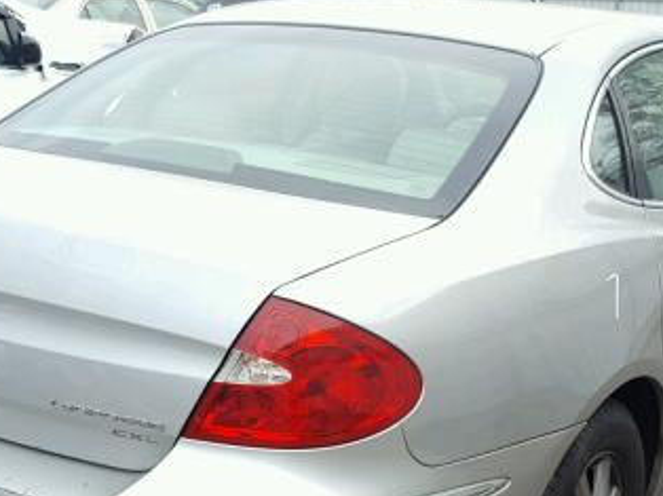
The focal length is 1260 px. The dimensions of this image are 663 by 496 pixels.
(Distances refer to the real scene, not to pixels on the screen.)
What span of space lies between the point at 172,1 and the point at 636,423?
10.5 metres

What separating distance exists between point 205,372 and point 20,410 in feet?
1.35

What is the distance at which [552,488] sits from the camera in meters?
2.63

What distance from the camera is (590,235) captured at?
2796mm

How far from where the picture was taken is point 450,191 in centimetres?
265

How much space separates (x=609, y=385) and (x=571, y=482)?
9.3 inches

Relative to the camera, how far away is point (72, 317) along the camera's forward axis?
2301mm

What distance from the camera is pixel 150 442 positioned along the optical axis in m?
2.23

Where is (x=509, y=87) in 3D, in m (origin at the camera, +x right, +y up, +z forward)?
(0.42, 0.38, 3.01)

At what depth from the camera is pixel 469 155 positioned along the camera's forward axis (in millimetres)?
2778

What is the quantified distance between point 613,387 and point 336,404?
85 cm

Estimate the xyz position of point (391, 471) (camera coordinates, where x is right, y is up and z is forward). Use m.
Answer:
(0.11, -0.40, 2.23)

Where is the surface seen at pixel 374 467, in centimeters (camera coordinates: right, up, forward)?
(8, -39, 222)

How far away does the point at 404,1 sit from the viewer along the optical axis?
12.1ft

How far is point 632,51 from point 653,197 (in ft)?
1.43

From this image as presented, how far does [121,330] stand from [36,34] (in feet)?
18.0

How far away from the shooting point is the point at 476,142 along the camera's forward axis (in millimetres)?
2818

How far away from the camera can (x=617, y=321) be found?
2.80 m
